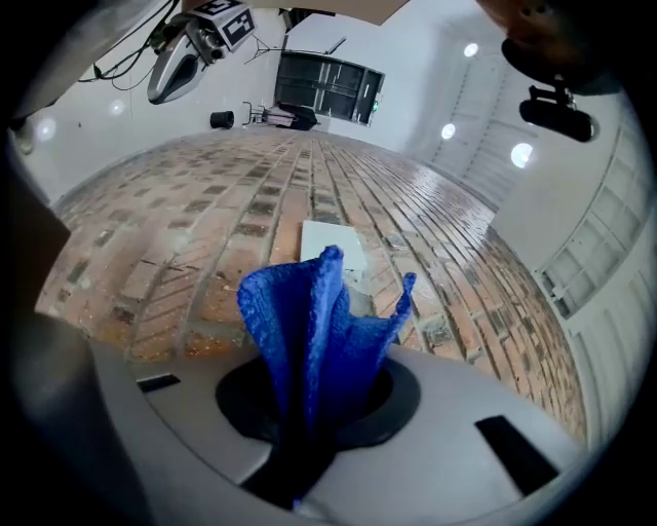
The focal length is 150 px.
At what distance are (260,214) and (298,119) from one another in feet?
10.20

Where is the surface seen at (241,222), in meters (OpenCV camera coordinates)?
(-0.136, -0.057, 0.222)

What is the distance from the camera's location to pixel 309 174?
0.45 m

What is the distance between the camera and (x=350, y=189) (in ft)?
1.38

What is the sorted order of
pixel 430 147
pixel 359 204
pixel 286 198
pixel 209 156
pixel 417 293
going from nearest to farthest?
pixel 417 293 → pixel 286 198 → pixel 359 204 → pixel 209 156 → pixel 430 147

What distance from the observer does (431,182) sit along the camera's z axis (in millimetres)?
1065

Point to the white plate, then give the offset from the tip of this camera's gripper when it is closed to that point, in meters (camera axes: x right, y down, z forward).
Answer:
[332,239], offset (0.012, -0.081, 0.117)

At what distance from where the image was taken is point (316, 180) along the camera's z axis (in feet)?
1.37

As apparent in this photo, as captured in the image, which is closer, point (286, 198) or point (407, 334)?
point (407, 334)

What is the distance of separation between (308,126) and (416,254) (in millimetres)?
3159

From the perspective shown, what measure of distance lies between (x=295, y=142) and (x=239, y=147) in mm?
462

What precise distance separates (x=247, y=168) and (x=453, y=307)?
0.59 m

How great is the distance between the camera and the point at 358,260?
20.5 centimetres

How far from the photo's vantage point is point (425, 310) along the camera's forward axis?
180 mm

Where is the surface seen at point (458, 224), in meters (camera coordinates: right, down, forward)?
(0.487, -0.129, 0.474)

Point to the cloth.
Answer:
[314, 318]

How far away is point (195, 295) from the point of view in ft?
0.42

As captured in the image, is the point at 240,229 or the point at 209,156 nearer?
the point at 240,229

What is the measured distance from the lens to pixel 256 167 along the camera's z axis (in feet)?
1.35
